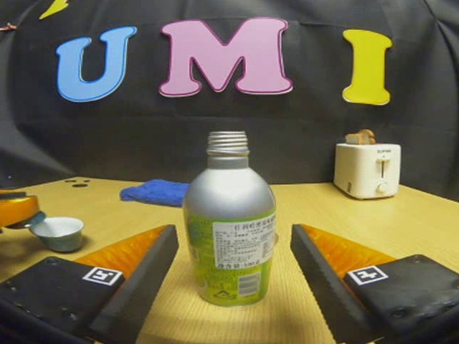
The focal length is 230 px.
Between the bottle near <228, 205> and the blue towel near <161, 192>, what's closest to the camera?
The bottle

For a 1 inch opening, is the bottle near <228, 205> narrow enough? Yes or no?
No

